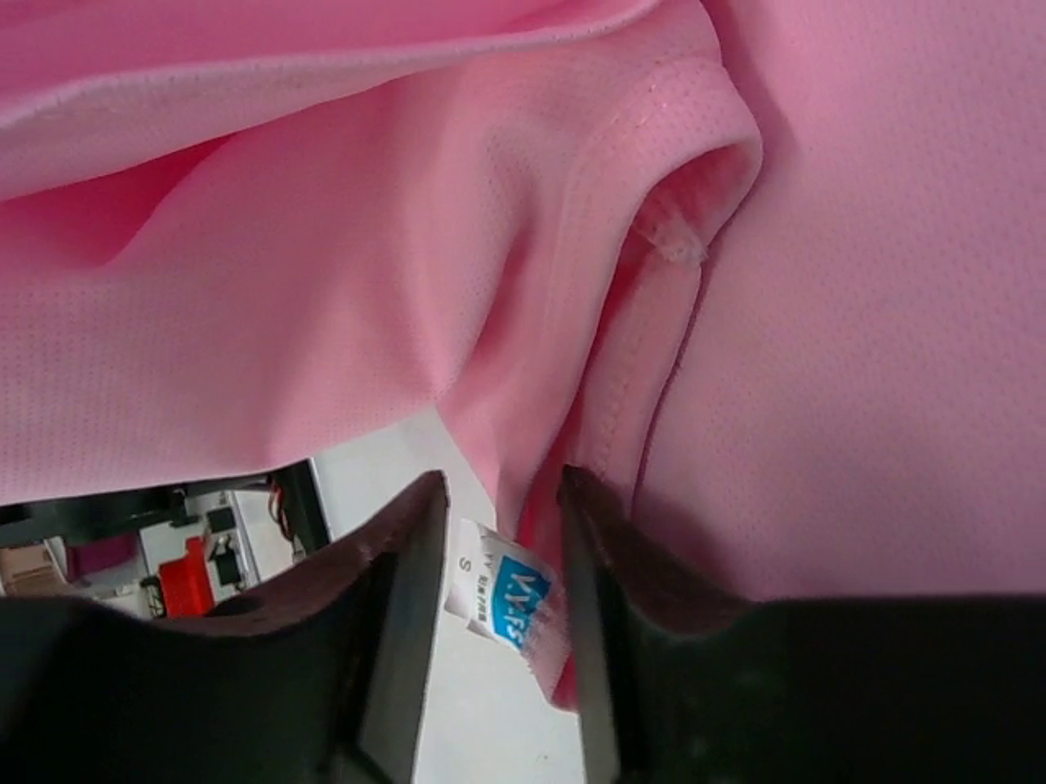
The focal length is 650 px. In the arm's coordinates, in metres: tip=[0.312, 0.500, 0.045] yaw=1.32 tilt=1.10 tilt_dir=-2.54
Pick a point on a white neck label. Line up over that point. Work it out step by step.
White neck label: at (510, 608)
Spot straight below the gripper: (503, 480)
Error right in the picture ≈ 0.011 m
Error up in the picture ≈ -0.026 m
Picture right, in the arm's axes = (cos(yaw), sin(yaw)) = (cos(1.32), sin(1.32)) = (0.248, 0.969)
Picture up, in the arm's axes = (-sin(yaw), cos(yaw)) = (-0.969, 0.248)
Move = error right × picture right + error up × picture up = 0.011 × (0.248, 0.969) + (-0.026) × (-0.969, 0.248) = (0.028, 0.004) m
Target = tip + move = (0.312, 0.500) + (0.028, 0.004) = (0.340, 0.504) m
Length of the move = √(0.028² + 0.004²) = 0.028 m
Lined up to begin with (within 0.02 m)? 0.028 ≥ 0.02, so no
